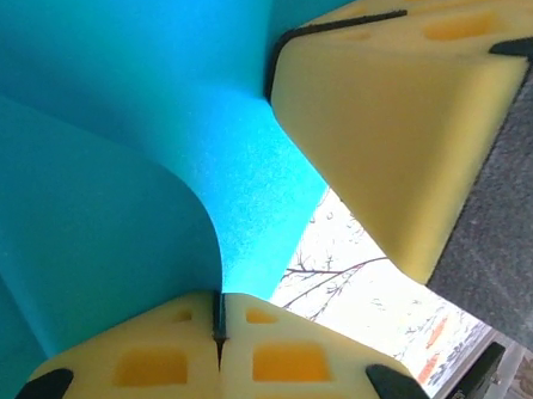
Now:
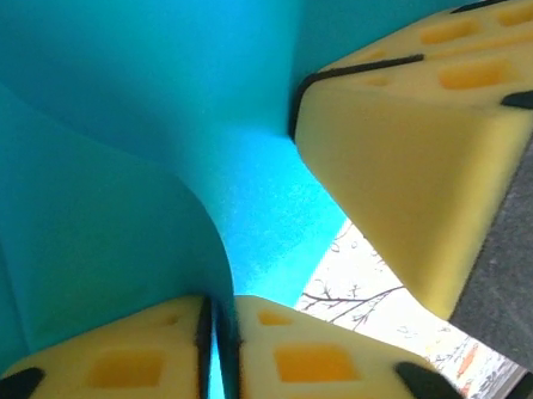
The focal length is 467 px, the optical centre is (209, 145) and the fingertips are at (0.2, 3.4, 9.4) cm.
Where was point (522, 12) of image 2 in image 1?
out of view
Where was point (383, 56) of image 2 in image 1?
[364, 13]
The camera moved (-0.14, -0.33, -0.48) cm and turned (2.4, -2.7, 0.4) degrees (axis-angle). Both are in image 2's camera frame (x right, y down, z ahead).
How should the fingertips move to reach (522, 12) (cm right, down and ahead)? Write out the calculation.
In image 1: out of view, so can't triangulate
Estimated depth ≈ 8.5 cm
Right of the camera = (x − centre x) × depth / focal length = (522 − 209) × 8.5 / 467 = 5.7 cm
Down from the camera = (y − centre y) × depth / focal length = (12 − 145) × 8.5 / 467 = -2.4 cm
From the fingertips = (right, down, depth) − fingertips = (5.7, -2.4, 8.5) − (0.2, 3.4, 9.4) = (5.5, -5.8, -0.9) cm
If I closed now, would that point be between the fingertips? no
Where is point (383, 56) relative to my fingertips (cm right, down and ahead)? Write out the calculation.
In image 1: (364, 13)
Lens distortion: small
Without the rotation = (364, 13) rotated by (-2.4, 2.7, -0.4) degrees = (386, 31)
Disparity in y = 31 − 56 = -25 px
Pixels from centre = 31 − 145 = -114 px
Depth = (focal length × move down − pixels from centre × move ahead) / disparity = (467 × (-0.33) − (-114) × (-0.48)) / (-25) = (-154.11 − 54.72) / (-25) = -208.83 / (-25) = 8.4 cm
Right of the camera = (x − centre x) × depth / focal length = (383 − 209) × 8.4 / 467 = 3.1 cm
Down from the camera = (y − centre y) × depth / focal length = (56 − 145) × 8.4 / 467 = -1.6 cm
From the fingertips = (right, down, depth) − fingertips = (3.1, -1.6, 8.4) − (0.2, 3.4, 9.4) = (2.9, -5.0, -1.0) cm
If I closed now, would that point be between the fingertips? no
